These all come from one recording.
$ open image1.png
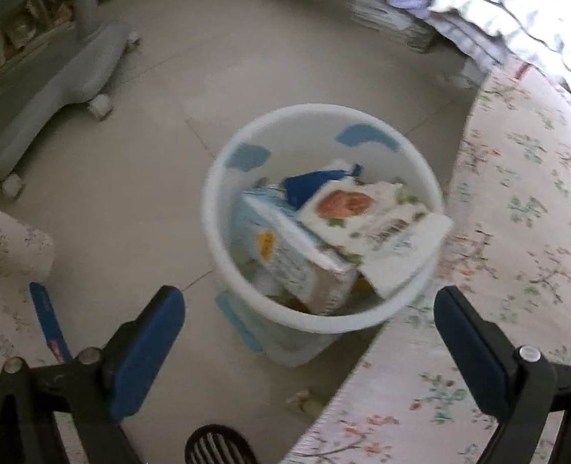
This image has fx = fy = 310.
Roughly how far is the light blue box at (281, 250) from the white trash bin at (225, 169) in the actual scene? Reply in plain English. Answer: As the crow flies, the light blue box at (281, 250) to the white trash bin at (225, 169) is 76 mm.
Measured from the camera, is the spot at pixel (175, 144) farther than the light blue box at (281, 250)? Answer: yes
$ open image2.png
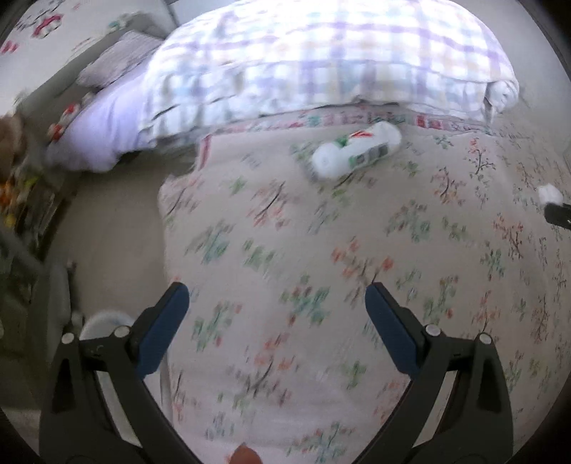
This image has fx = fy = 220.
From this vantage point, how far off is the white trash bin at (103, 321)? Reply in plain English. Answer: The camera is separated from the white trash bin at (103, 321) by 208 mm.
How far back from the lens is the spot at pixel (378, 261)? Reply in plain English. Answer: The distance from the camera to the spot at pixel (378, 261) is 171 mm.
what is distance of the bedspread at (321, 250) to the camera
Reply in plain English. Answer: The depth of the bedspread at (321, 250) is 187 mm.
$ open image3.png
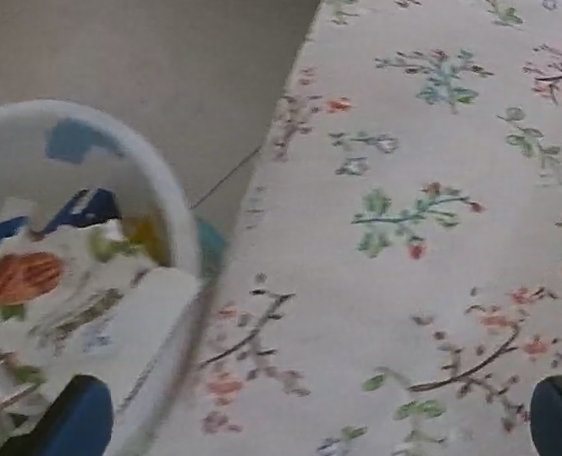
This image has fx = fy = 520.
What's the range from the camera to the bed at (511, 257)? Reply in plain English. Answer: The estimated depth of the bed at (511, 257) from the camera is 190 mm.
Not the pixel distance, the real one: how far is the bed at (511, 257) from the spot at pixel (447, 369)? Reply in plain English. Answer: From the bed at (511, 257) to the spot at pixel (447, 369) it is 54 mm.
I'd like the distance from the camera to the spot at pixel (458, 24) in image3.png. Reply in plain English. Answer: The range from the camera to the spot at pixel (458, 24) in image3.png is 252 mm.
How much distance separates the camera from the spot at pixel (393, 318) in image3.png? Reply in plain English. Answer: Seen from the camera, the spot at pixel (393, 318) in image3.png lies at a depth of 179 mm.
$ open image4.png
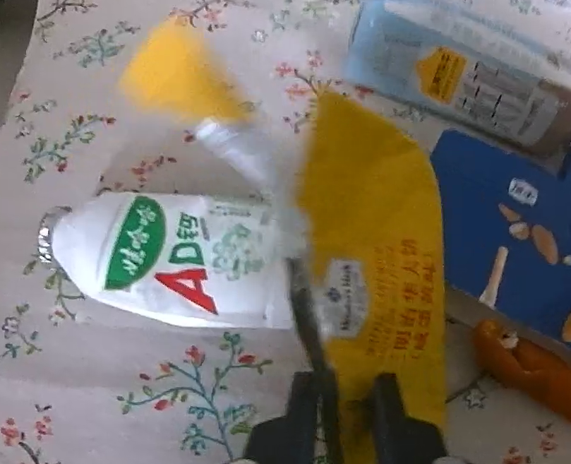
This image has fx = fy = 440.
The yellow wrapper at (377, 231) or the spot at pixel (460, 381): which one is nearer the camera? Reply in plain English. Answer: The yellow wrapper at (377, 231) and the spot at pixel (460, 381) differ in depth, and the closer of them is the yellow wrapper at (377, 231).
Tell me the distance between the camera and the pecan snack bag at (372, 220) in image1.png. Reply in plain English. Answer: The scene depth at the pecan snack bag at (372, 220) in image1.png is 225 mm.
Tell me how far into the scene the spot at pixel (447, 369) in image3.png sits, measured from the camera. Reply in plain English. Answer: From where the picture was taken, the spot at pixel (447, 369) in image3.png is about 169 mm away.
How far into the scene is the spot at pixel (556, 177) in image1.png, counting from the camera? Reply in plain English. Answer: The distance from the camera to the spot at pixel (556, 177) in image1.png is 226 mm.
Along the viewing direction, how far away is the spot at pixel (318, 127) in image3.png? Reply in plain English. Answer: The range from the camera to the spot at pixel (318, 127) in image3.png is 220 mm.
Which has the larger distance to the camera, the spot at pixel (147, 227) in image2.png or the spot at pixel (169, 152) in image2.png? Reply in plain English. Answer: Looking at the spot at pixel (147, 227) in image2.png and the spot at pixel (169, 152) in image2.png, the one further back is the spot at pixel (169, 152) in image2.png.
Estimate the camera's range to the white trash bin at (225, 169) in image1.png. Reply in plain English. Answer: The camera sees the white trash bin at (225, 169) in image1.png at a depth of 230 mm.
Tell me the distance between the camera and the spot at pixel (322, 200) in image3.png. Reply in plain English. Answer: Seen from the camera, the spot at pixel (322, 200) in image3.png lies at a depth of 201 mm.
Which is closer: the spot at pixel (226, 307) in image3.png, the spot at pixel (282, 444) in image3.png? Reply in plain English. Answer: The spot at pixel (226, 307) in image3.png and the spot at pixel (282, 444) in image3.png differ in depth, and the closer of them is the spot at pixel (282, 444) in image3.png.
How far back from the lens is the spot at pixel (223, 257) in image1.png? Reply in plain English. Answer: Relative to the camera, the spot at pixel (223, 257) in image1.png sits at a depth of 205 mm.
